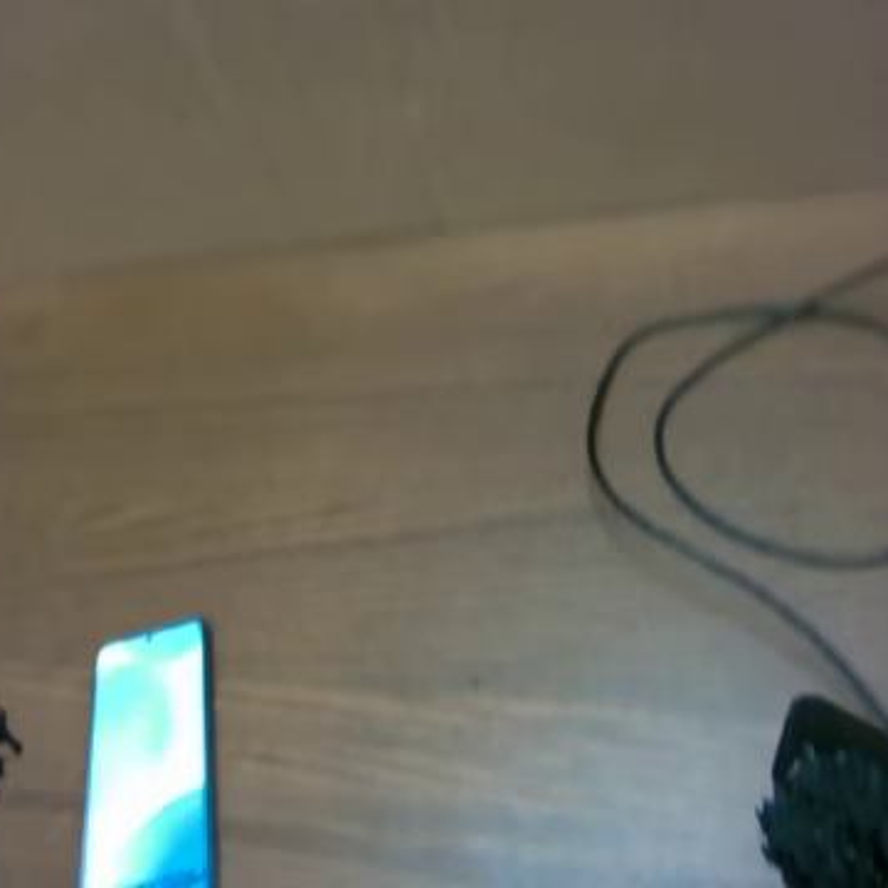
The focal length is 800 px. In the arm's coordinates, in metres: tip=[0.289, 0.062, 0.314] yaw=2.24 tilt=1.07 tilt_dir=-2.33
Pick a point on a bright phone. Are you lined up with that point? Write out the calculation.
Bright phone: pixel (149, 760)
Where the gripper would land, going straight down: below the picture
Offset right in the picture ≈ -0.227 m
Offset up in the picture ≈ 0.085 m
Picture right, in the arm's axes = (cos(yaw), sin(yaw)) = (cos(2.24), sin(2.24)) = (-0.620, 0.784)
Picture up, in the arm's axes = (-sin(yaw), cos(yaw)) = (-0.784, -0.620)
Move = offset right × picture right + offset up × picture up = -0.227 × (-0.620, 0.784) + 0.085 × (-0.784, -0.620) = (0.074, -0.231) m
Goal = tip + move = (0.289, 0.062) + (0.074, -0.231) = (0.363, -0.169) m
Distance to move = √(0.074² + (-0.231)²) = 0.243 m
Lined up (within 0.02 m)? 0.243 ≥ 0.02, so no
